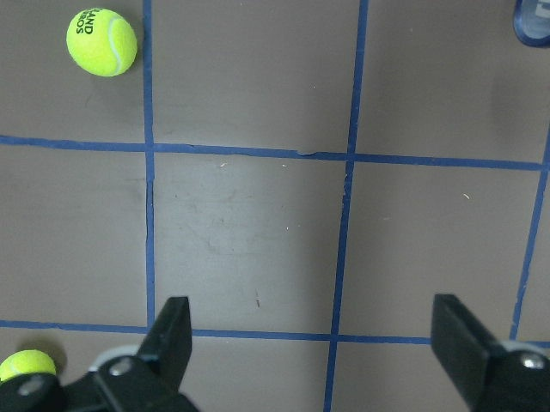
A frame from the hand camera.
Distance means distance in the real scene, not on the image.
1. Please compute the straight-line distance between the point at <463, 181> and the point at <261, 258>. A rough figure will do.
about 27 centimeters
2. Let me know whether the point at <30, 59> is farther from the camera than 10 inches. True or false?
true
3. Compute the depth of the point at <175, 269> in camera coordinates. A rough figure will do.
about 51 centimeters
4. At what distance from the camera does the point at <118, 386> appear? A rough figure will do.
about 9 centimeters
